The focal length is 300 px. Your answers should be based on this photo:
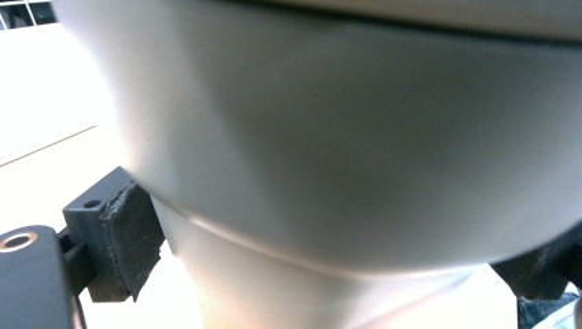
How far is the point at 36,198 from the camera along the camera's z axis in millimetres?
174

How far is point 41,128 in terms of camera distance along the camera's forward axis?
0.21m

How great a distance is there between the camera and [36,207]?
16.8cm

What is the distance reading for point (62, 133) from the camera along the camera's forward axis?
0.708 ft

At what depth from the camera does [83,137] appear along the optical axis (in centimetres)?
22.5

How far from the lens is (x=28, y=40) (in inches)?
14.31

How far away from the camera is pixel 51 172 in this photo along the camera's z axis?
19.2 cm

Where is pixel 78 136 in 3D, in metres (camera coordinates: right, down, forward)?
(-0.161, -0.021, 0.226)

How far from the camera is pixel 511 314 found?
5.40 inches

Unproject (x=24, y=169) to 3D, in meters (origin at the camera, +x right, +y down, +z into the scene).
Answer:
(-0.172, 0.003, 0.191)

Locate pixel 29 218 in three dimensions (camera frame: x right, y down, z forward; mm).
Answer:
(-142, 30, 161)

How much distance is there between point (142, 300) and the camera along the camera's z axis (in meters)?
0.13
